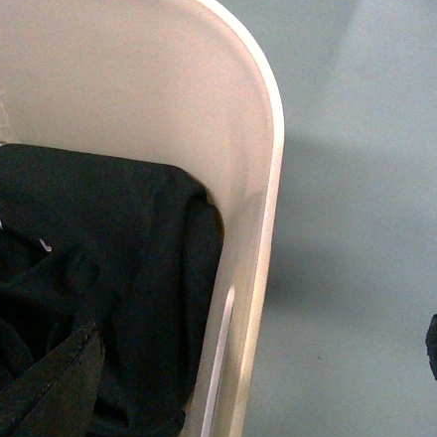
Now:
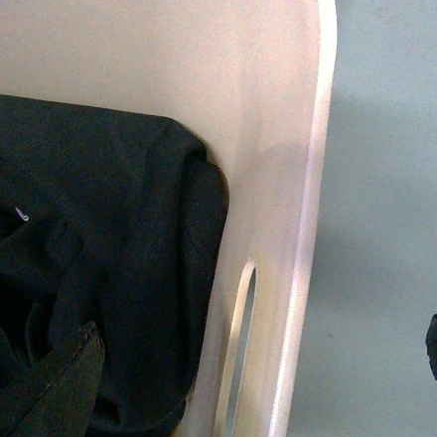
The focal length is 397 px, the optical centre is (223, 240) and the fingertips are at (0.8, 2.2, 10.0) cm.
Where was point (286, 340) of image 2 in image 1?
[247, 340]
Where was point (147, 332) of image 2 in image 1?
[153, 347]
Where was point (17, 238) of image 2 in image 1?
[42, 267]
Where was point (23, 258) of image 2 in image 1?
[46, 284]
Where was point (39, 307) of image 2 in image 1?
[59, 327]
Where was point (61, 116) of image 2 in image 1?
[84, 164]
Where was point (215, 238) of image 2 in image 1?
[211, 267]
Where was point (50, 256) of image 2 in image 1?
[69, 283]
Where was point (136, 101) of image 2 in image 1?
[148, 152]
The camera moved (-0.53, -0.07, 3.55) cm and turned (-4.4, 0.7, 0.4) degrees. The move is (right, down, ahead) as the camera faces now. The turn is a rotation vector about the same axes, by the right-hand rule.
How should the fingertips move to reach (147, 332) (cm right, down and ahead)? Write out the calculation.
Match in image 1: (153, 347)
Lens distortion: small
Corrected for the turn = (153, 347) rotated by (4.4, -0.7, -0.4) degrees = (150, 316)
Disparity in y = 316 − 332 = -16 px
Pixels from centre = 316 − 240 = 76 px
Depth = (focal length × move down − pixels from centre × move ahead) / disparity = (397 × (-0.07) − 76 × 3.55) / (-16) = (-27.79 − 269.8) / (-16) = -297.59 / (-16) = 18.6 cm
Right of the camera = (x − centre x) × depth / focal length = (147 − 223) × 18.6 / 397 = -3.6 cm
Down from the camera = (y − centre y) × depth / focal length = (332 − 240) × 18.6 / 397 = 4.3 cm
Offset = (right, down, depth) − fingertips = (-3.6, 4.3, 18.6) − (0.8, 2.2, 10.0) = (-4.4, 2.1, 8.6) cm
Between the fingers? no
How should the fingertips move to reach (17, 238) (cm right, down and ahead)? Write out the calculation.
Match in image 1: (42, 267)
Lens distortion: small
Corrected for the turn = (42, 267) rotated by (4.4, -0.7, -0.4) degrees = (37, 238)
Disparity in x = 37 − 17 = 20 px
Pixels from centre = 37 − 223 = -186 px
Depth = (focal length × move right − pixels from centre × move ahead) / disparity = (397 × (-0.53) − (-186) × 3.55) / 20 = (-210.41 − (-660.3)) / 20 = 449.89 / 20 = 22.5 cm
Right of the camera = (x − centre x) × depth / focal length = (17 − 223) × 22.5 / 397 = -11.7 cm
Down from the camera = (y − centre y) × depth / focal length = (238 − 240) × 22.5 / 397 = -0.1 cm
Offset = (right, down, depth) − fingertips = (-11.7, -0.1, 22.5) − (0.8, 2.2, 10.0) = (-12.5, -2.3, 12.5) cm
Between the fingers? no
